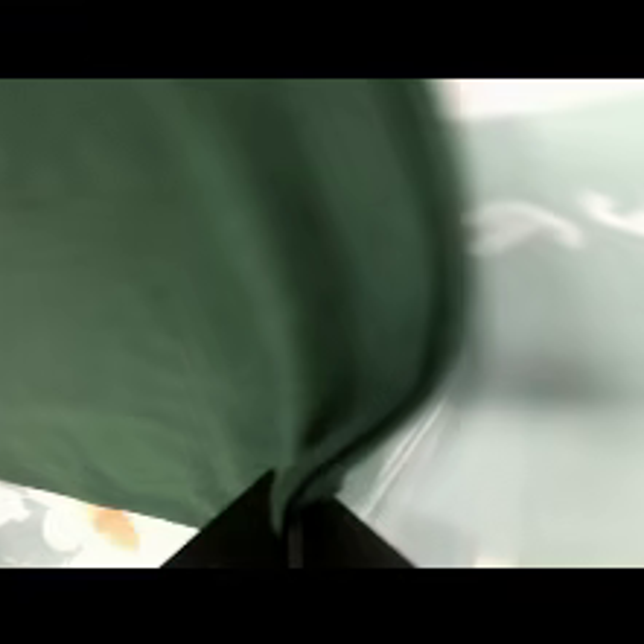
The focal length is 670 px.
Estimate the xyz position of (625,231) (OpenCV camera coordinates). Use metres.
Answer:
(0.052, -0.015, 0.120)

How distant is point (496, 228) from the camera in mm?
133

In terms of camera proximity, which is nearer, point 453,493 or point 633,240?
point 633,240

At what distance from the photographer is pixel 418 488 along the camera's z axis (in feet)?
0.607

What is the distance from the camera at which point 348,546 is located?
13.8 cm

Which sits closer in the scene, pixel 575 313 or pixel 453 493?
pixel 575 313

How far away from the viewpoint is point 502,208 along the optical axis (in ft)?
0.426

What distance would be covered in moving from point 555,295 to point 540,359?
0.053ft

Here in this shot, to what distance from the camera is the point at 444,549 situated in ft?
0.631

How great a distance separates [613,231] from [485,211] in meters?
0.023

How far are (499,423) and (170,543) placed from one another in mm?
176

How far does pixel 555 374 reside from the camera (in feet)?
0.469

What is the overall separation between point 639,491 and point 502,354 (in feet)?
0.138

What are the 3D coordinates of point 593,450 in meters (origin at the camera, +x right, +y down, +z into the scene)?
(0.059, 0.028, 0.149)

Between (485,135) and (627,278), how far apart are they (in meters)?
0.036

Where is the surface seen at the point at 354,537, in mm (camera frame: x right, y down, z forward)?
(7, 46, 142)

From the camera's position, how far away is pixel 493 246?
0.135 metres

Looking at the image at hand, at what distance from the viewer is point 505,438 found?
159 mm

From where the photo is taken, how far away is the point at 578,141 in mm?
116

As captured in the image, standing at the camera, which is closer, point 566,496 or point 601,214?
point 601,214
